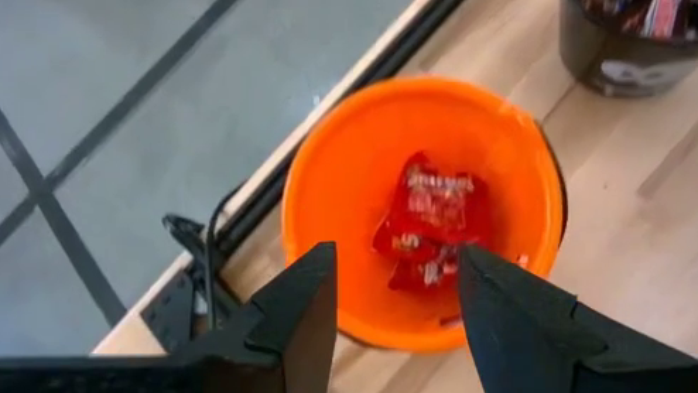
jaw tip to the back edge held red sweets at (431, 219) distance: 10 in
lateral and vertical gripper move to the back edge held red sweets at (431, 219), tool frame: right 2 in / down 4 in
